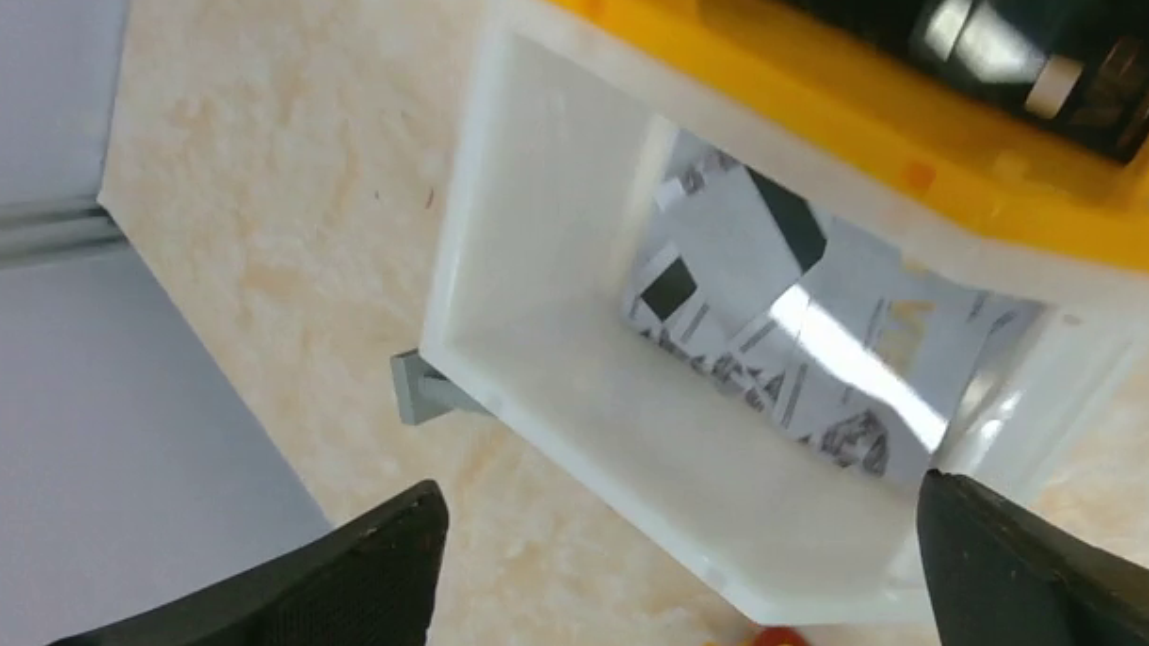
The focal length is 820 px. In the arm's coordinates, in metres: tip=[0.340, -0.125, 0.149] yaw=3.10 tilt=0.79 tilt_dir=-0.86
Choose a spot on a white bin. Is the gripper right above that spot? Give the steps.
White bin: at (532, 279)
Spot straight below the gripper: (929, 346)
Error right in the image ≈ -0.119 m
Error up in the image ≈ 0.014 m
Image right, in the arm's axes = (cos(yaw), sin(yaw)) = (cos(3.10), sin(3.10)) = (-0.999, 0.042)
Image up, in the arm's axes = (-sin(yaw), cos(yaw)) = (-0.042, -0.999)
Move = error right × image right + error up × image up = -0.119 × (-0.999, 0.042) + 0.014 × (-0.042, -0.999) = (0.118, -0.019) m
Target = tip + move = (0.340, -0.125) + (0.118, -0.019) = (0.458, -0.144) m
Distance to move = √(0.118² + (-0.019)²) = 0.120 m
Lined up (within 0.02 m)? 0.120 ≥ 0.02, so no
